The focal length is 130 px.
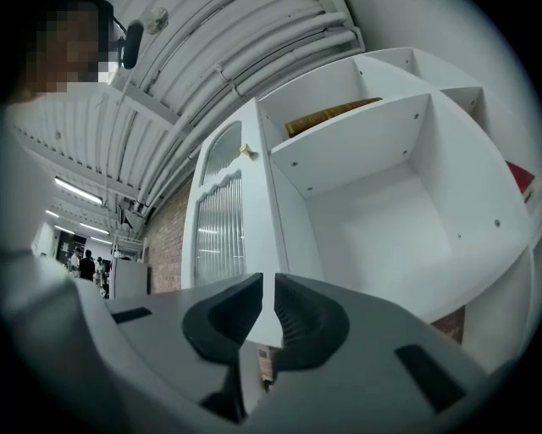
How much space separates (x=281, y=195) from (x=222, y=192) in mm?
143

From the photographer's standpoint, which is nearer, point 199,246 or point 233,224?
point 233,224

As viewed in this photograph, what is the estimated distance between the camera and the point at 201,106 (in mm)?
785

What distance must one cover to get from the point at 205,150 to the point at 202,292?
0.520 meters

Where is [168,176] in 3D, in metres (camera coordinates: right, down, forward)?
(-1.320, -0.466, 1.375)

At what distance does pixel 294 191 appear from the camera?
0.335 m

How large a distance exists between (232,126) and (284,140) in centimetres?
23.6

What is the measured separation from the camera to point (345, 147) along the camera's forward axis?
238 millimetres

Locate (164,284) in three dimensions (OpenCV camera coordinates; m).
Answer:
(-1.150, 0.779, 1.046)

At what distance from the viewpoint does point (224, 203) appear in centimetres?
27.1

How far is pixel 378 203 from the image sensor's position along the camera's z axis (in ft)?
1.009

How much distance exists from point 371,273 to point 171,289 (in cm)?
149.5

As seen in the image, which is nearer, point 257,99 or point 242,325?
point 242,325

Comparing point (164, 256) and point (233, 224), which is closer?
point (233, 224)

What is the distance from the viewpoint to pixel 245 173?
245 mm

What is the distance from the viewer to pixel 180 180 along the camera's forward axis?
5.262 feet

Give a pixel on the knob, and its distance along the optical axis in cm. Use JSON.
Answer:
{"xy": [248, 152], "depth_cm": 24.1}

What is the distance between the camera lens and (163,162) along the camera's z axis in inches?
55.00
